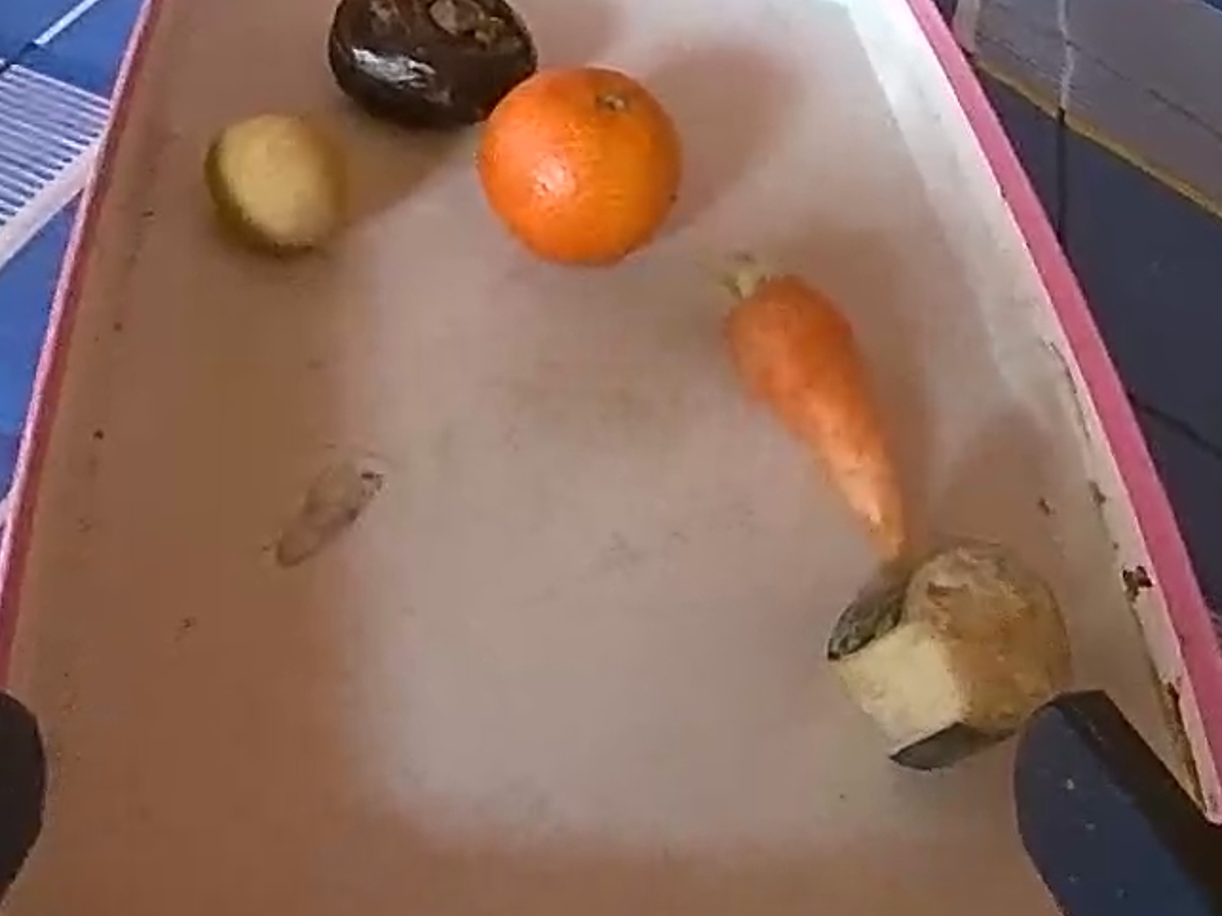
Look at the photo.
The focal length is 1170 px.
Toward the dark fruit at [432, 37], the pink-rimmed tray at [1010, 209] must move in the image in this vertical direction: up.
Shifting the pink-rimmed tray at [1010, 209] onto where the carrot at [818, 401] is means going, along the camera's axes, 0.052 m to the left, 0.040 m down and 0.029 m back.
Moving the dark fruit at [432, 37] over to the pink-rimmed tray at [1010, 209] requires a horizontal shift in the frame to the right.
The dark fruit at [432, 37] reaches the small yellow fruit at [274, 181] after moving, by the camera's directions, 0.026 m to the left, 0.035 m down and 0.032 m back.
